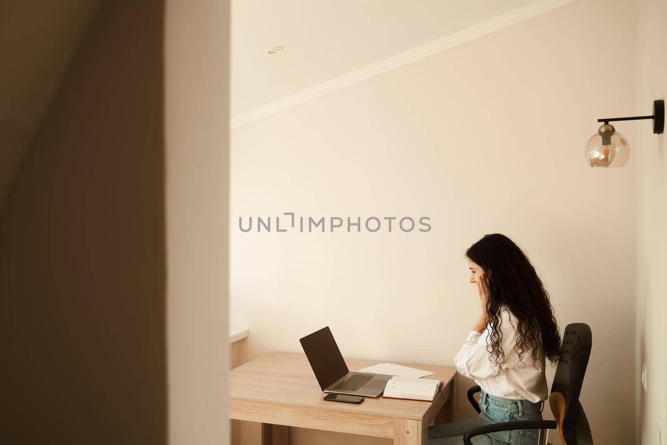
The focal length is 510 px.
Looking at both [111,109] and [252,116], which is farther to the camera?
[252,116]

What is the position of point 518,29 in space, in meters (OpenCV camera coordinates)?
(0.97, -1.01, 2.70)

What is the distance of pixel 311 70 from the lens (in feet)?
9.12

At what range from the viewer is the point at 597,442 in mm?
2559

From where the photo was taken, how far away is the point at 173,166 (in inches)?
23.1

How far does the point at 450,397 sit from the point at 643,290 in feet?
3.63

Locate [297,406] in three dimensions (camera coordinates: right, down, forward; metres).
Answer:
(-0.15, 0.78, 2.17)

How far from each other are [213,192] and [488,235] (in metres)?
1.88

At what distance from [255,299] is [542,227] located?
1.73 meters

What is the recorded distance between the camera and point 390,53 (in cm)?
281

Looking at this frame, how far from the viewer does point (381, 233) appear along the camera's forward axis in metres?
2.94

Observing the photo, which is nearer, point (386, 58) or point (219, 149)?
point (219, 149)

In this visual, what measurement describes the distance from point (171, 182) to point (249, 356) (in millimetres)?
2806

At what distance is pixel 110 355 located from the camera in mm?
581

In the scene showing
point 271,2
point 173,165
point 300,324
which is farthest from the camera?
point 300,324

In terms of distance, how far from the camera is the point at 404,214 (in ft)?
9.48

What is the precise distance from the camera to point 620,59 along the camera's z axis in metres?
2.51

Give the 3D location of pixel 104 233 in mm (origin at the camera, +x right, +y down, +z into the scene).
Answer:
(-264, 13, 592)

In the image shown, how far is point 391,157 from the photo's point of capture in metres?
2.91

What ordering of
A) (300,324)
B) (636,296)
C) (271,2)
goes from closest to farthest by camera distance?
(271,2), (636,296), (300,324)

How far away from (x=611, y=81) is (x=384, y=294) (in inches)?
62.9

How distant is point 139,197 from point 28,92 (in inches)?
7.3

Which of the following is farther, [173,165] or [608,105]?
[608,105]
